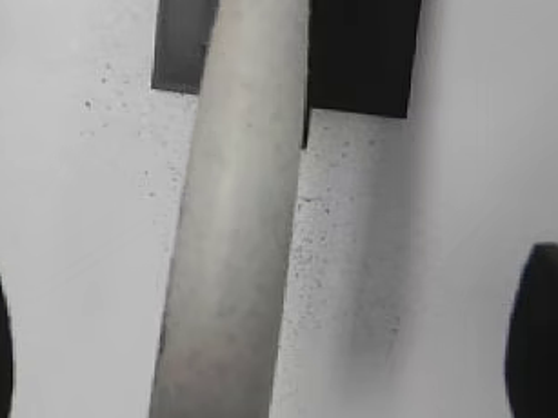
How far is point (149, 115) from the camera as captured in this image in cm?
26.9

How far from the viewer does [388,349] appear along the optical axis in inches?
11.12

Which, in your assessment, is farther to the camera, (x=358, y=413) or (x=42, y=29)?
(x=358, y=413)

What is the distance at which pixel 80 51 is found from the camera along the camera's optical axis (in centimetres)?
26.5

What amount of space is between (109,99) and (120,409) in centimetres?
9.9

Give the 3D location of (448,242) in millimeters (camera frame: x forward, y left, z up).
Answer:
(274, -51, -10)

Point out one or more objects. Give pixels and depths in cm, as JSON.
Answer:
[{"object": "pale grey handle", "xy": [242, 191], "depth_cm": 12.7}]

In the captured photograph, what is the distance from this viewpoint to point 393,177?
27.0cm

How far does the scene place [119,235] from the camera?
0.278 meters

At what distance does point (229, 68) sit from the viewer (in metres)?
0.125

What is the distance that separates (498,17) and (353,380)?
12.0 centimetres

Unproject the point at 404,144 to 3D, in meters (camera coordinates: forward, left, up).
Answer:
(0.267, -0.038, 0.019)

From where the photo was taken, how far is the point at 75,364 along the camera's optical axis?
28.8 cm

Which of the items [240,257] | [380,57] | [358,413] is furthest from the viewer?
[358,413]

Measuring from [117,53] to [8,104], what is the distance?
0.122ft

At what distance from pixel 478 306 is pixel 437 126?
0.189ft

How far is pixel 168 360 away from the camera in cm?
13.3

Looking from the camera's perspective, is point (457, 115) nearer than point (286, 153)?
No
